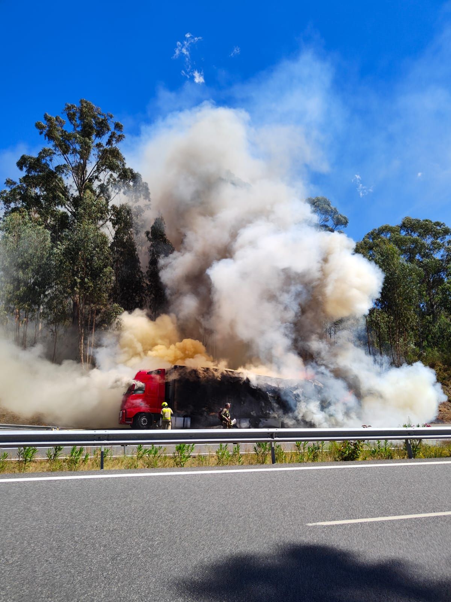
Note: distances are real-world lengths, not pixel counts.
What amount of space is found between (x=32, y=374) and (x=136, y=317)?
9015 mm

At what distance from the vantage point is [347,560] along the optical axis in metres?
3.91

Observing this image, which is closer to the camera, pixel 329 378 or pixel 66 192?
pixel 329 378

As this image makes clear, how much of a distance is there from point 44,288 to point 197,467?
2886 cm

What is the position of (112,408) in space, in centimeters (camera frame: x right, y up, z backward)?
(-675, -643, -2633)

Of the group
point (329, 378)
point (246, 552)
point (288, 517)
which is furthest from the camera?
point (329, 378)

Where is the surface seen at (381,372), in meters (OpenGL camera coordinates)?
(9.36, -4.30, -26.39)

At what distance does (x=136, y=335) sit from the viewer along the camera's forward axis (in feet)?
101

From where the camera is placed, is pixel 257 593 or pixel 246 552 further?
pixel 246 552

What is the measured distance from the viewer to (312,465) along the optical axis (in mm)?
8266

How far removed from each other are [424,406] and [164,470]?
2214 cm

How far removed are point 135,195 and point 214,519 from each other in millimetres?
38441

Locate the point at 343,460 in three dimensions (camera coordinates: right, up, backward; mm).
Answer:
(2485, -3365, -9266)

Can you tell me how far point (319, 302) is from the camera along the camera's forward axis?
84.1ft

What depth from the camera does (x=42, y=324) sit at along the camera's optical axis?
39000 millimetres

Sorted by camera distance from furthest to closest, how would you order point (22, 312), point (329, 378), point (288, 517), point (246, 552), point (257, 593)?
1. point (22, 312)
2. point (329, 378)
3. point (288, 517)
4. point (246, 552)
5. point (257, 593)

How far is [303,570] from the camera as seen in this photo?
3.63 meters

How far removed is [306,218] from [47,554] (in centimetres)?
2738

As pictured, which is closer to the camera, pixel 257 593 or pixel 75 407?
pixel 257 593

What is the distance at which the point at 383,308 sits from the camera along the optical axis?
40.7 m

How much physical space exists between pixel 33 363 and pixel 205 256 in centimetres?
1637

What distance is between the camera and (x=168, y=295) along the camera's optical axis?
36.3 m

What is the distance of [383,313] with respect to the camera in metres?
40.6
